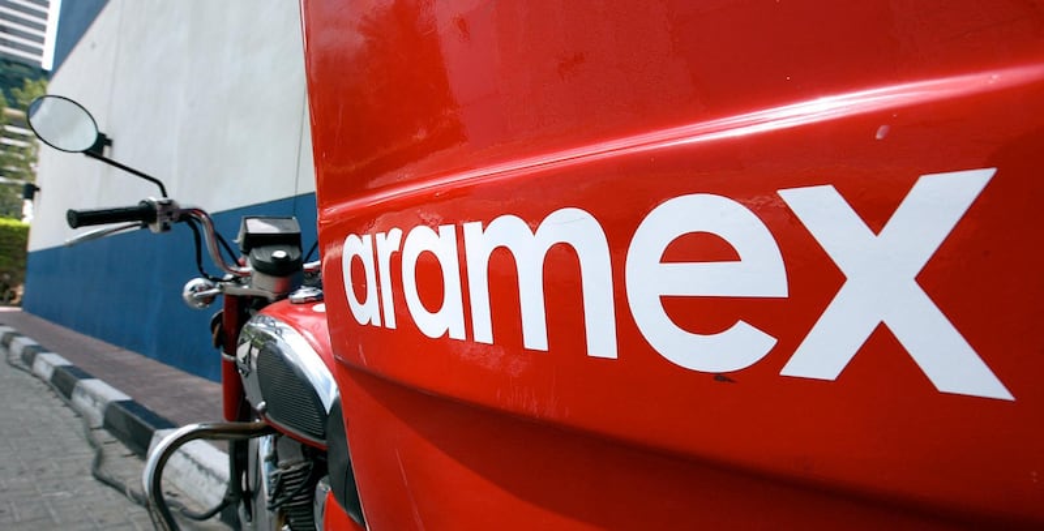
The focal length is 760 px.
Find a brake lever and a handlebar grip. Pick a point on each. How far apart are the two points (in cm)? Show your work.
Brake lever: at (102, 232), depth ≈ 107.3 cm
Handlebar grip: at (111, 215), depth ≈ 101.4 cm
Offset across the image ≈ 4.9 cm
Depth offset = 107.3 - 101.4 = 5.9 cm
Total distance = sqrt(offset across the image^2 + depth offset^2) = sqrt(4.9^2 + 5.9^2) = 7.7 cm
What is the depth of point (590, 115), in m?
0.472
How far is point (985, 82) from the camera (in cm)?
36.9
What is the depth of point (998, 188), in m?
0.361
